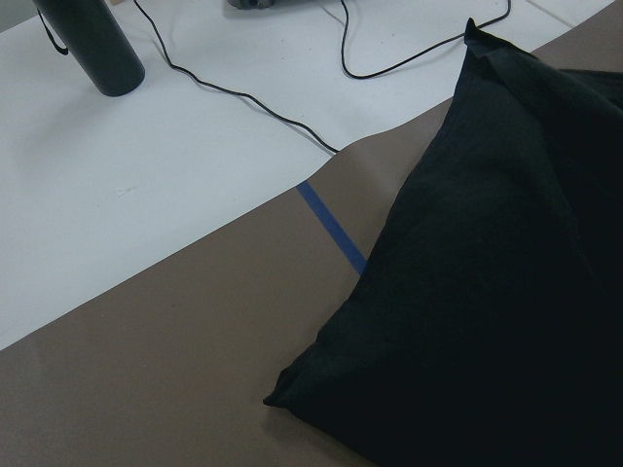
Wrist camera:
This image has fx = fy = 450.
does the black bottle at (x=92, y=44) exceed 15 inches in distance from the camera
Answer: yes
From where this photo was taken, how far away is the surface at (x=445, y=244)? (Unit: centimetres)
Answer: 29.4 centimetres
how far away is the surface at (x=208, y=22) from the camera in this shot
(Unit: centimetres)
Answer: 68.3 centimetres
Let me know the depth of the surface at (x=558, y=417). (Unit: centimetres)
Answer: 24.1 centimetres
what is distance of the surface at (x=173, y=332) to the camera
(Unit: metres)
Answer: 0.316 metres
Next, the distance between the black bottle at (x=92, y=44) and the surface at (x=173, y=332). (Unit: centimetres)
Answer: 43.4 centimetres
